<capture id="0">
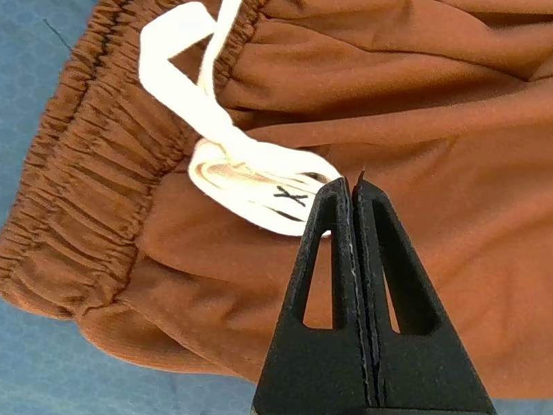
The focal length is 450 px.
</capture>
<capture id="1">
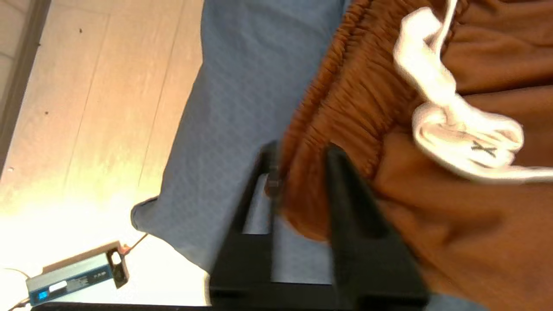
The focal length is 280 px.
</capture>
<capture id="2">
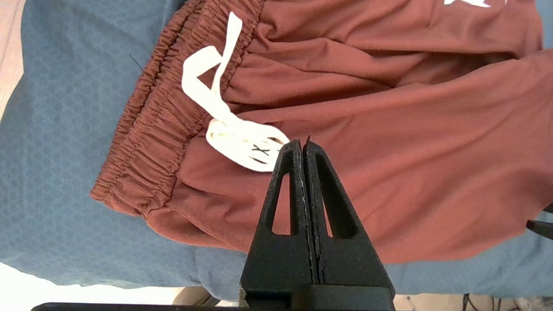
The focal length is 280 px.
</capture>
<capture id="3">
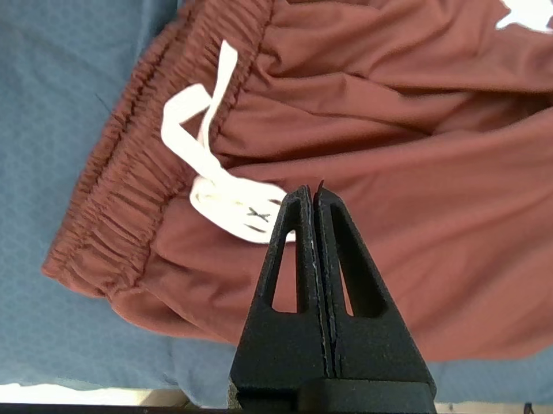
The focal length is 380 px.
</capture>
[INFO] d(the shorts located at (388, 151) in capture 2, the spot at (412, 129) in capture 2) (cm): 3.9
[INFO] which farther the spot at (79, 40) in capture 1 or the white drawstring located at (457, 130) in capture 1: spot at (79, 40) in capture 1
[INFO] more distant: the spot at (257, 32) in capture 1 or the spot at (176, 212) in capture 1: spot at (176, 212) in capture 1
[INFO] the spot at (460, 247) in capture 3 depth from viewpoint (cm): 26.9
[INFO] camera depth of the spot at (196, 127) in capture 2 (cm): 19.6
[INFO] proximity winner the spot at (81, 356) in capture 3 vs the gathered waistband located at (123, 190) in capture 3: gathered waistband located at (123, 190) in capture 3
